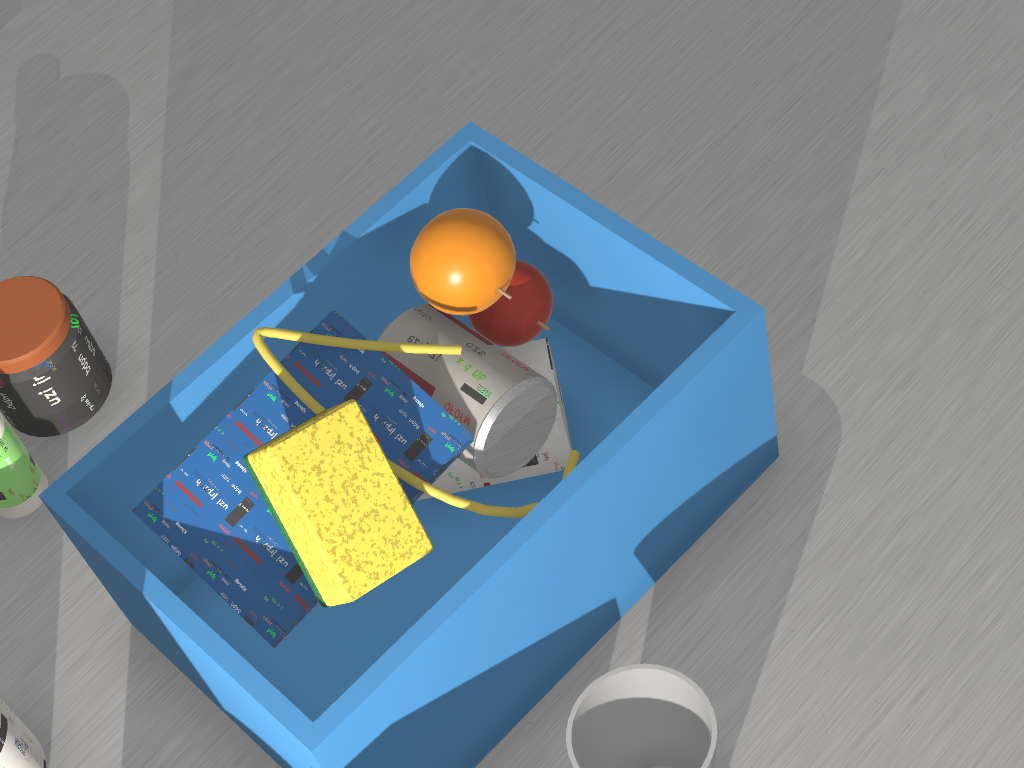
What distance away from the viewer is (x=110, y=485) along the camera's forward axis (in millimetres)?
1175

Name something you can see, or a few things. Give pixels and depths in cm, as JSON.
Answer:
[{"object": "can", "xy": [477, 389], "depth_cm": 116.7}]

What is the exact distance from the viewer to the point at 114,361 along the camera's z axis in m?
1.42

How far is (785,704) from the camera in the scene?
46.12 inches

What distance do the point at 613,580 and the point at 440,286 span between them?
0.22 meters

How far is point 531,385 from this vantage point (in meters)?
1.17

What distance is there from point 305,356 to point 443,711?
0.24 m

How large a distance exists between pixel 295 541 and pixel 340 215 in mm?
435

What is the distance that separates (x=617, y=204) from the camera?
56.14 inches

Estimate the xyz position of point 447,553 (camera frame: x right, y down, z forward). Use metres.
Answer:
(-0.044, 0.116, 1.272)

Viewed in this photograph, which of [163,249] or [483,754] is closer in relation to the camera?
[483,754]

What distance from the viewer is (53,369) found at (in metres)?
1.33

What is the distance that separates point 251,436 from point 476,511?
149mm

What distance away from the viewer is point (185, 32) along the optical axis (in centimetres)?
161.8

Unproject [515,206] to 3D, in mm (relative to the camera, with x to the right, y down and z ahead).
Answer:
(2, -122, 1278)

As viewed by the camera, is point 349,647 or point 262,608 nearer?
point 262,608

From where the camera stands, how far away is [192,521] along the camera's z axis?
3.744 feet

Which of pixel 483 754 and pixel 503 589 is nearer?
pixel 503 589
